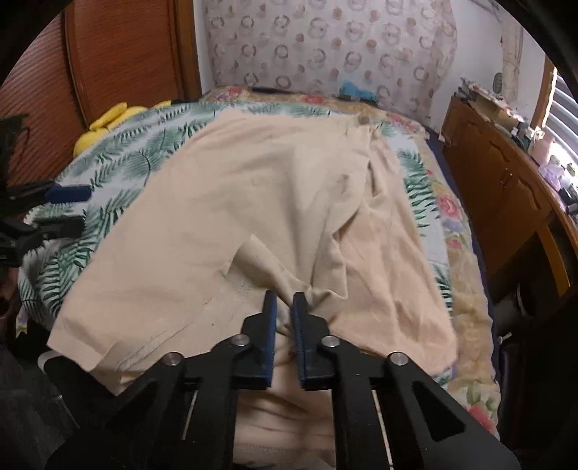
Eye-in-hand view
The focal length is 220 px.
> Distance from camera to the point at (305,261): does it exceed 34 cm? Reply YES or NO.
NO.
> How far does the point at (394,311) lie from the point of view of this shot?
11.8 cm.
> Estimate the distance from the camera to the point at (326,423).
9.2 cm.
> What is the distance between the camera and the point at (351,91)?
154.9 cm.
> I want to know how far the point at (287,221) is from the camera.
16.9 cm.
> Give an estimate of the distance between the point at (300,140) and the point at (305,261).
16.2 cm.
